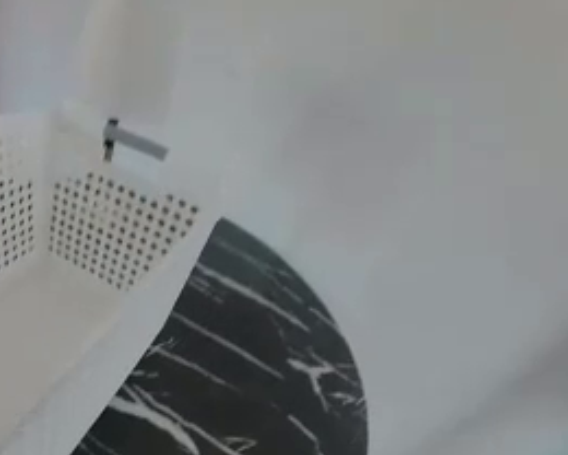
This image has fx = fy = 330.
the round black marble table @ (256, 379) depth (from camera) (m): 0.411
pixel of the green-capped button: Not in the image.
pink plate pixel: No pink plate visible.
